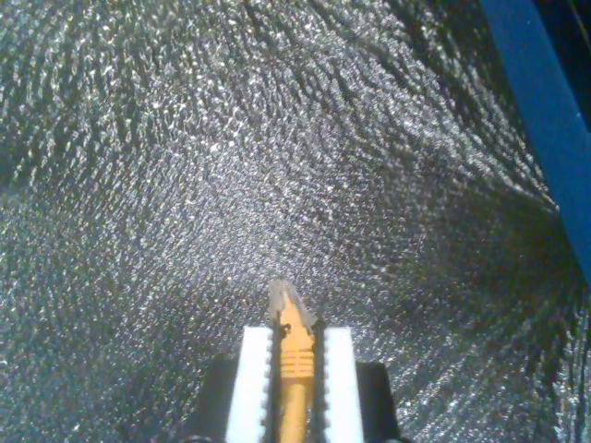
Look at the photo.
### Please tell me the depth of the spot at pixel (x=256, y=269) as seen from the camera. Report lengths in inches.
It's roughly 16.0 inches from the lens.

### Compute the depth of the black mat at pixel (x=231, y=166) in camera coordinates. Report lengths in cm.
Estimated at 42.5 centimetres.

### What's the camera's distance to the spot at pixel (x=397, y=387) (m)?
It's about 0.392 metres away.

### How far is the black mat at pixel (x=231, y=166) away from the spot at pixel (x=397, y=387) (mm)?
approx 200 millimetres

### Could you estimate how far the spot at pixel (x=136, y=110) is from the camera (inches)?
The spot at pixel (x=136, y=110) sits about 16.8 inches away.

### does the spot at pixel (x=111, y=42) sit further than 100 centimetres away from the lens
no

